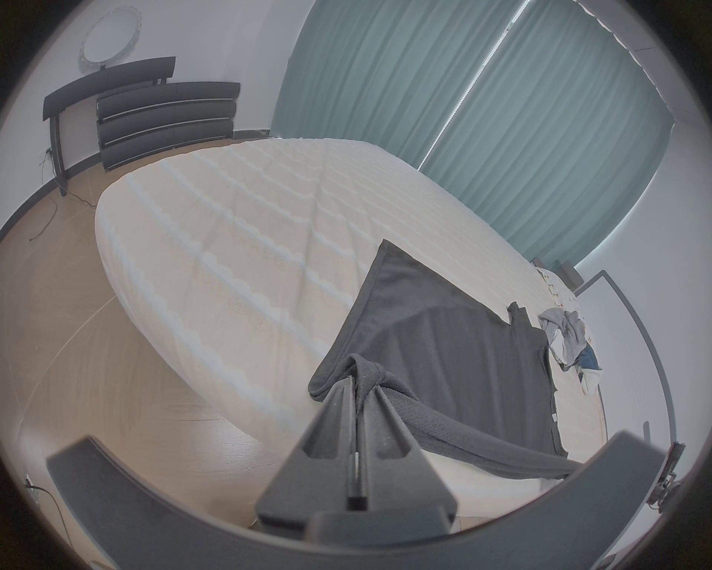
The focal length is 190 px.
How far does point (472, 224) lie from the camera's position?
2.660ft

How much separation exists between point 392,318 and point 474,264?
39.7 cm

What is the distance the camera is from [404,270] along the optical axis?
32.2 centimetres

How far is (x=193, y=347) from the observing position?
0.143m

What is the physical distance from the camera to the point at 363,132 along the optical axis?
4.676ft

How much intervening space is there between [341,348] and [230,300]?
0.417 ft

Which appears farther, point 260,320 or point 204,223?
point 204,223

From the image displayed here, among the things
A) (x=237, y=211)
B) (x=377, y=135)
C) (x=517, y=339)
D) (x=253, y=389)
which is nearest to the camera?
(x=253, y=389)

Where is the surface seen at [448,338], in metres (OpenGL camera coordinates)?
(0.142, -0.080, -0.272)

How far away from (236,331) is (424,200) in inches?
28.36

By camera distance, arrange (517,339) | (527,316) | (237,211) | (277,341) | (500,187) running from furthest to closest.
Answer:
(500,187) → (527,316) → (517,339) → (237,211) → (277,341)

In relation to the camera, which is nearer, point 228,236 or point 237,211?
point 228,236

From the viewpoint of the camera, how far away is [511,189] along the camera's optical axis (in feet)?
3.797

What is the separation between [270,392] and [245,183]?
1.138 feet

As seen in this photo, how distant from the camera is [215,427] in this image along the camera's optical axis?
359 mm

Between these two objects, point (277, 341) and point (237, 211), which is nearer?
point (277, 341)

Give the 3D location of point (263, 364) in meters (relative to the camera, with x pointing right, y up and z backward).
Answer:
(-0.085, -0.073, -0.162)

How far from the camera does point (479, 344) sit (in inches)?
11.50

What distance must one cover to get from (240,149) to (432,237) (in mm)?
541

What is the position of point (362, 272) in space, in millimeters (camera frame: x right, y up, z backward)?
(10, 20, -286)

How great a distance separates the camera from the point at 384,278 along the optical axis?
0.958 feet

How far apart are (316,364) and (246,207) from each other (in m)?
0.257

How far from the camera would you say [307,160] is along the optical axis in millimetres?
472
